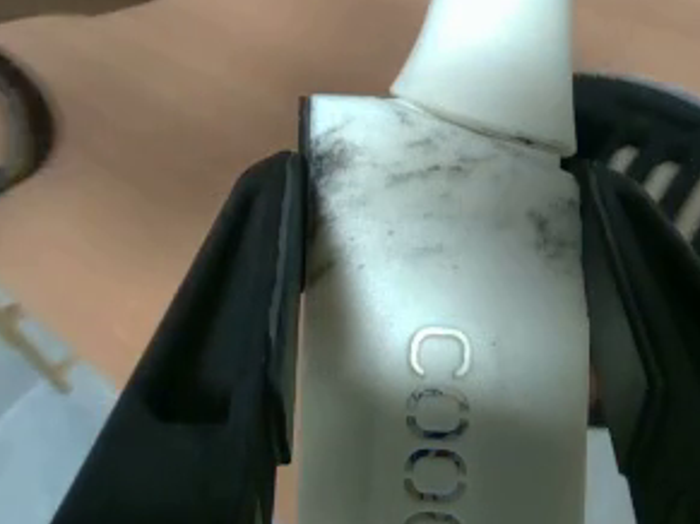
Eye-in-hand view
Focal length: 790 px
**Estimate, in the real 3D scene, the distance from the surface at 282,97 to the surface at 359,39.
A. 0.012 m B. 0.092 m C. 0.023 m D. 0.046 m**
B

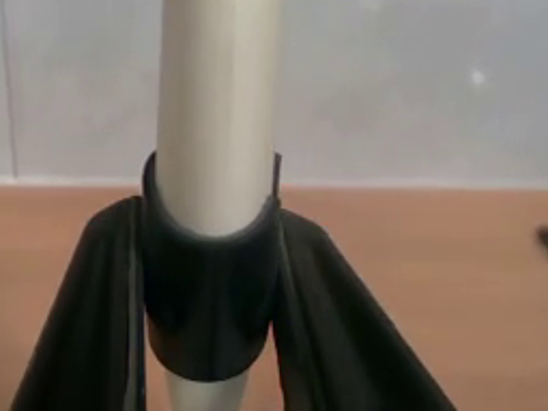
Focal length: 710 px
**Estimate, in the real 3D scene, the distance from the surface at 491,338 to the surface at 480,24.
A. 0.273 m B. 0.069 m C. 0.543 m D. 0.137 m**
A

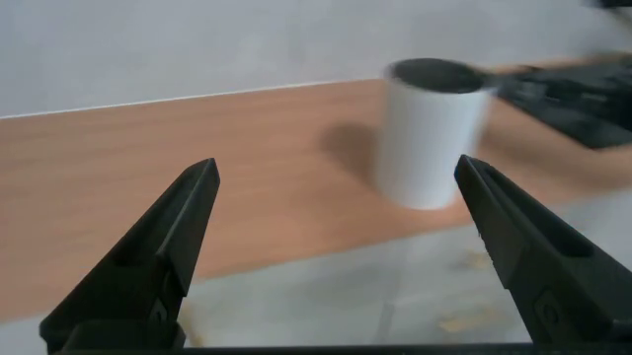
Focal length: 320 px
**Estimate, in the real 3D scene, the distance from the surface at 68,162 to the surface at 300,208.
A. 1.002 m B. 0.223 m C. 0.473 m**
C

